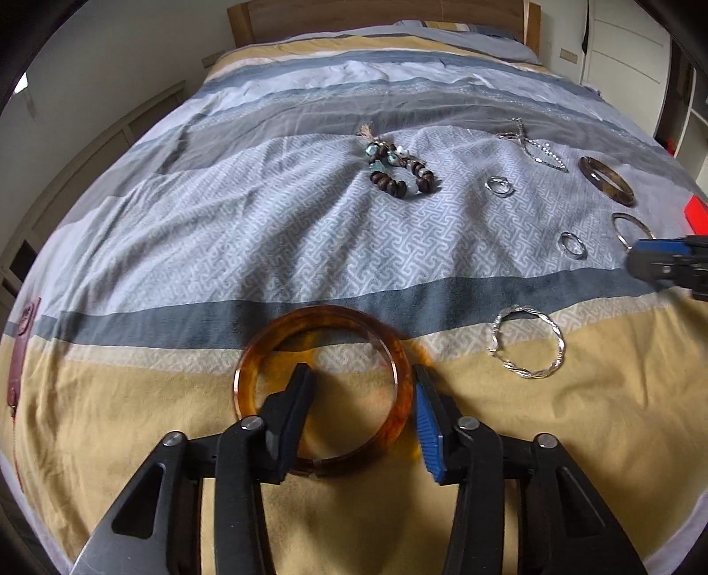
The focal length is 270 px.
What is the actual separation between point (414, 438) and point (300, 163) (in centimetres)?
19.7

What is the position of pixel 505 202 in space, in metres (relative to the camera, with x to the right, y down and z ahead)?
(0.095, -0.065, 0.151)

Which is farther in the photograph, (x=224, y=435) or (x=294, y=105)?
(x=294, y=105)

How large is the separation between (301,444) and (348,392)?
0.028m

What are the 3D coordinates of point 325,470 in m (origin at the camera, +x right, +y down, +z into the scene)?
(-0.012, 0.060, 0.082)

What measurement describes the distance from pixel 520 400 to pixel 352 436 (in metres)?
0.067

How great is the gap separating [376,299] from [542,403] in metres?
0.084

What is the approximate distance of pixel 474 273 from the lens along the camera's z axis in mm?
123

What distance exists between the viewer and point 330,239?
139mm

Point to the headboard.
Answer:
(376, 13)

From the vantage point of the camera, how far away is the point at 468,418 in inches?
2.98

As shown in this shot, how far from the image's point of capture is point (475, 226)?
13.9 cm

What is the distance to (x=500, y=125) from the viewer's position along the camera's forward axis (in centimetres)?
22.6

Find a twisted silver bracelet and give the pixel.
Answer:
[526,343]

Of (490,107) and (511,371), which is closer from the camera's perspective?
(511,371)

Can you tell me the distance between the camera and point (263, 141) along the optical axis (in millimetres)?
225

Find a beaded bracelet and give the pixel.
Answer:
[400, 175]

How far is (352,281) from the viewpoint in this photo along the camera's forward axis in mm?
125

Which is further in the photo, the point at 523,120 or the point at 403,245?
the point at 523,120

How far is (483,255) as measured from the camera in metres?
0.129

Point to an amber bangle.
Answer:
[319, 322]
